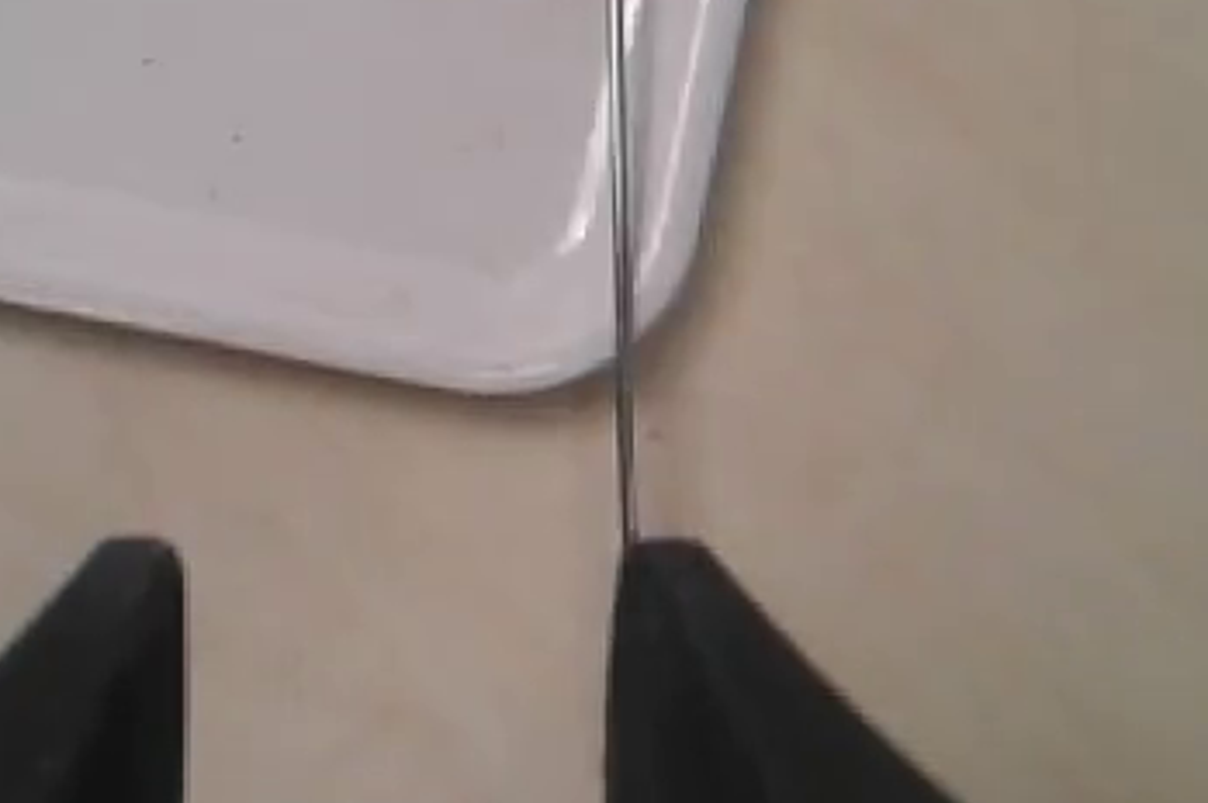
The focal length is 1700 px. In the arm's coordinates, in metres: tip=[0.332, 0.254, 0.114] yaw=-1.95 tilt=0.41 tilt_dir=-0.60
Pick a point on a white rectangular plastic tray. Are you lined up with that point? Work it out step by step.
White rectangular plastic tray: pixel (160, 1)
Going straight down, the gripper lands at: (306, 457)
Gap right in the image ≈ -0.023 m
Gap up in the image ≈ 0.067 m
Image right, in the arm's axes = (cos(yaw), sin(yaw)) = (cos(-1.95), sin(-1.95)) = (-0.370, -0.929)
Image up, in the arm's axes = (-sin(yaw), cos(yaw)) = (0.929, -0.370)
Move = gap right * image right + gap up * image up = -0.023 * (-0.370, -0.929) + 0.067 * (0.929, -0.370) = (0.071, -0.003) m
Goal = tip + move = (0.332, 0.254) + (0.071, -0.003) = (0.403, 0.251) m
Distance to move = sqrt(0.071^2 + (-0.003)^2) = 0.071 m
Lined up (within 0.02 m)? 0.071 >= 0.02, so no
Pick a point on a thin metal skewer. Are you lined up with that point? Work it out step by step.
Thin metal skewer: pixel (621, 427)
Going straight down, the gripper lands at: (306, 457)
Gap right in the image ≈ 0.048 m
Gap up in the image ≈ 0.005 m
Image right, in the arm's axes = (cos(yaw), sin(yaw)) = (cos(-1.95), sin(-1.95)) = (-0.370, -0.929)
Image up, in the arm's axes = (-sin(yaw), cos(yaw)) = (0.929, -0.370)
Move = gap right * image right + gap up * image up = 0.048 * (-0.370, -0.929) + 0.005 * (0.929, -0.370) = (-0.013, -0.046) m
Goal = tip + move = (0.332, 0.254) + (-0.013, -0.046) = (0.319, 0.208) m
Distance to move = sqrt((-0.013)^2 + (-0.046)^2) = 0.048 m
Lined up (within 0.02 m)? 0.048 >= 0.02, so no
